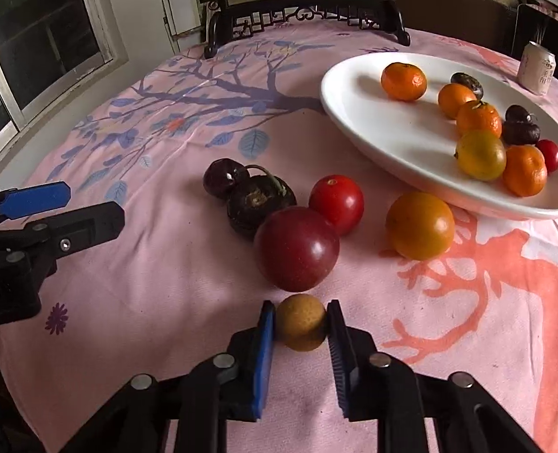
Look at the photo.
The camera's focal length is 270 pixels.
Roughly how much farther back than the dark cherry located at <223, 177> is the dark carved wooden stand located at <305, 16>, in meters? Reply in plain English.

It's 0.267 metres deeper.

Which one is more distant from the lens: the orange-yellow fruit located at <420, 225> or the white oval plate located at <372, 127>? Reply in plain English.

Probably the white oval plate.

Please compute the straight-line distance between the orange-yellow fruit located at <420, 225> and the red tomato located at <336, 203>. Give it in meters. Reply in plain English.

My estimate is 0.043 metres.

Okay, the red tomato located at <336, 203> versus the small tan round fruit located at <300, 322>: which one's closer to the camera? Reply in plain English.

The small tan round fruit, by the look of it.

Which is farther from the spot the photo was taken from, the dark red plum located at <297, 248> or the spot at pixel <381, 172>? Reply in plain English.

The more distant is the spot at pixel <381, 172>.

Give an estimate of the distance between the spot at pixel <89, 306> and the white oval plate located at <372, 127>. Give it in meters. Reply in plain English.

That's roughly 0.248 metres.

